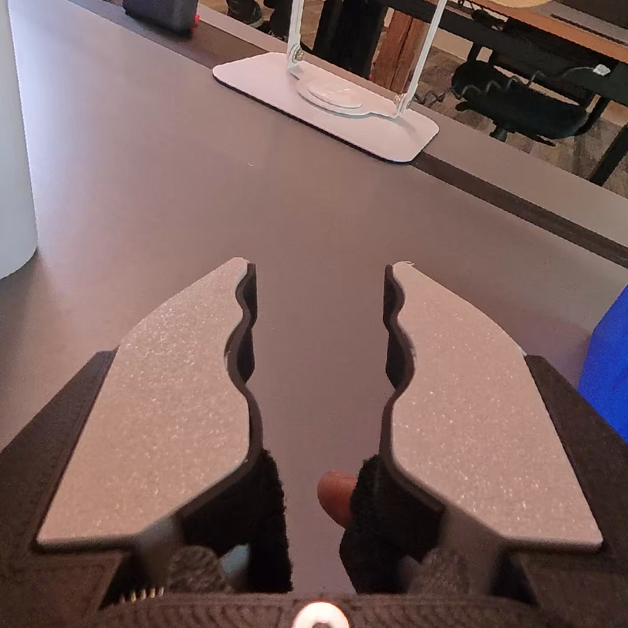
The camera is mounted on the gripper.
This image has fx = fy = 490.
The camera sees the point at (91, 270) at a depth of 25.5 centimeters.
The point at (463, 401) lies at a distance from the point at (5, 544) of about 6.9 centimeters.
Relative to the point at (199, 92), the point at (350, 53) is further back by 161.4 centimeters.
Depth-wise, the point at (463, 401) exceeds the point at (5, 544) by 2.0 centimeters.
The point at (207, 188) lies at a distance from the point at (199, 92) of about 16.9 centimeters.
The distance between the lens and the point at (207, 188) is 33.9 centimeters.
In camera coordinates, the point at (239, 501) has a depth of 7.4 centimeters.
